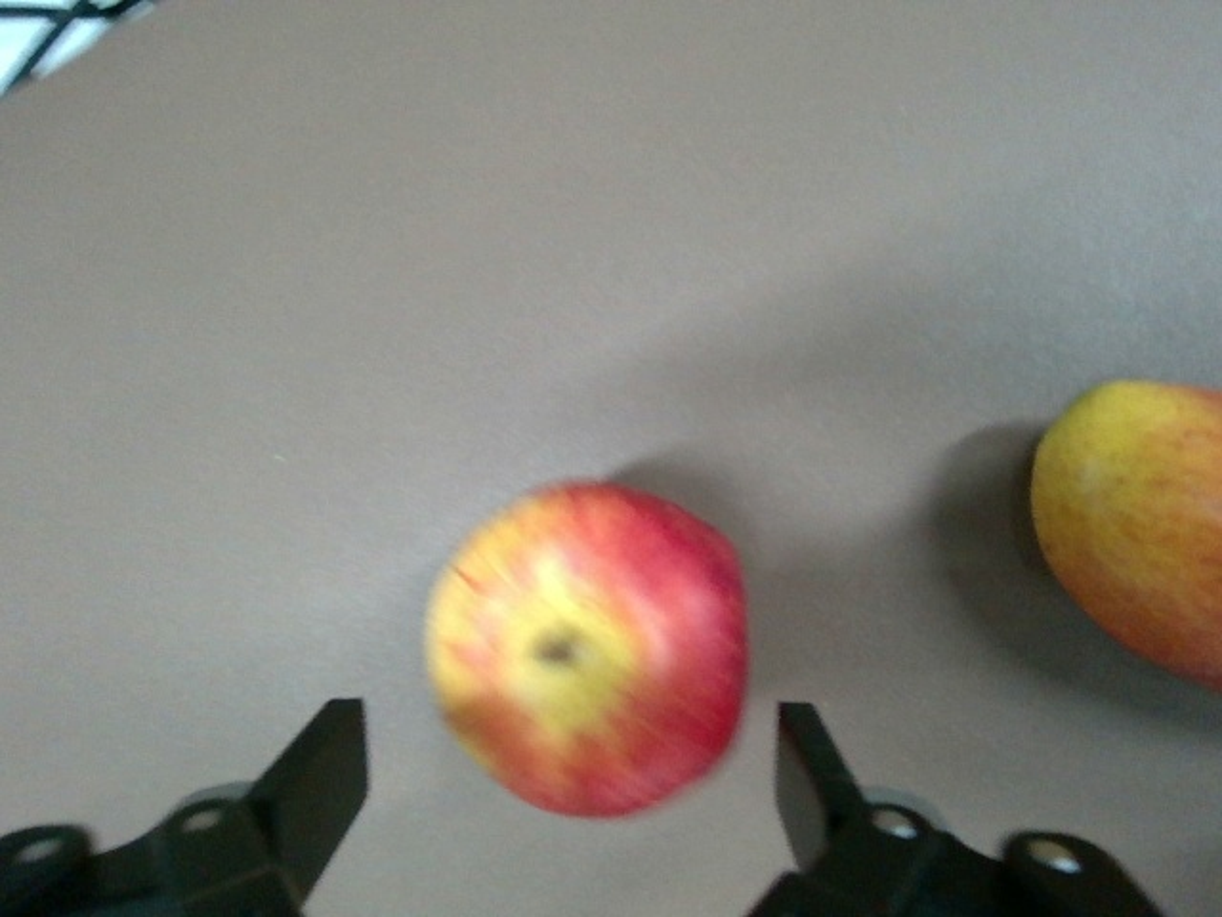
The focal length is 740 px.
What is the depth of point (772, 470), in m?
0.200
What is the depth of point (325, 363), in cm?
22.1
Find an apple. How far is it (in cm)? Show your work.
Location: (587, 625)
Edges: (586, 482), (586, 816)
Apparent span = 816 - 482 = 334 px
Actual span ≈ 6.8 cm
Distance from the camera = focal length × actual span / apparent span = 740 × 6.8 / 334 = 15.1 cm
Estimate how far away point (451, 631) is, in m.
0.152
